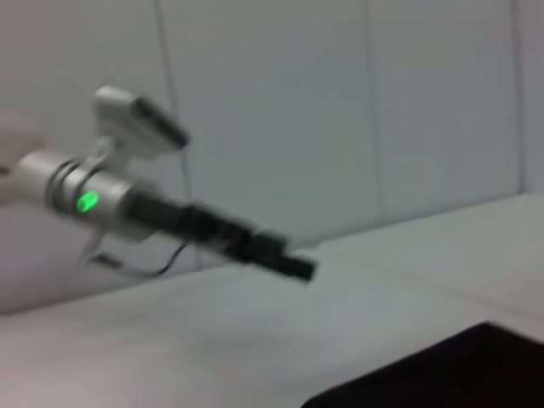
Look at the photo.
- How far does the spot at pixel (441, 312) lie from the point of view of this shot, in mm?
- roughly 587mm
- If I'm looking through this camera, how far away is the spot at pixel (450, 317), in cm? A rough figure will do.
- roughly 57cm
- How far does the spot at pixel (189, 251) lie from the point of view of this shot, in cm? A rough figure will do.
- roughly 86cm
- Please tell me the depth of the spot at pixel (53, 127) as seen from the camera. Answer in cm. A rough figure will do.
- roughly 75cm
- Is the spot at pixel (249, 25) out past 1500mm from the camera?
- no
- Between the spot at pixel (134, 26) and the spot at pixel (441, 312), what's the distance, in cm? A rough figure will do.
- roughly 59cm
